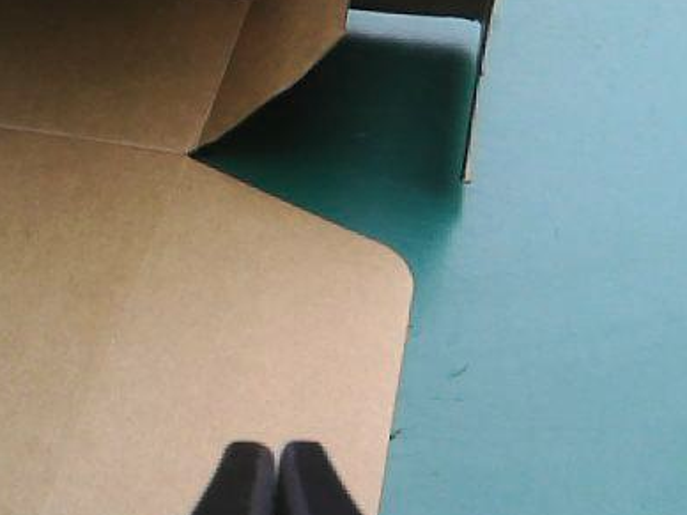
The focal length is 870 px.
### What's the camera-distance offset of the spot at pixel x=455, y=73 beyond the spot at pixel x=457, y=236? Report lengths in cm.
approximately 5.2 centimetres

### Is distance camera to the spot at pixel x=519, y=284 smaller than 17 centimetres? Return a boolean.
false

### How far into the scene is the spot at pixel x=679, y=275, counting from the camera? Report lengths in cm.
approximately 32.4 centimetres

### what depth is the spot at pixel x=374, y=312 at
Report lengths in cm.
approximately 30.4 centimetres

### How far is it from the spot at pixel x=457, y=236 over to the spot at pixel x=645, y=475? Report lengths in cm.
approximately 10.3 centimetres

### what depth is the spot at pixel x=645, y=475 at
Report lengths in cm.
approximately 27.6 centimetres

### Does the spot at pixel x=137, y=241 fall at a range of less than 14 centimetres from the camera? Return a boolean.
false

